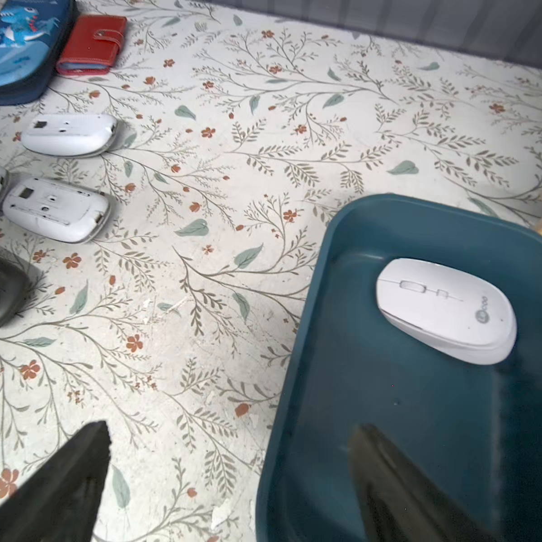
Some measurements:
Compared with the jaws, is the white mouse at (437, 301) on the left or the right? right
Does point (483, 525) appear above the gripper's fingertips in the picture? no
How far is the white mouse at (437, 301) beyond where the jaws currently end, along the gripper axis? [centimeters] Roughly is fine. about 13 centimeters
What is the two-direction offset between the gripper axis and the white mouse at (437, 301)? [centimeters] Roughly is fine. right: 15 centimeters / down: 3 centimeters
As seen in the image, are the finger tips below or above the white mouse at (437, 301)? below
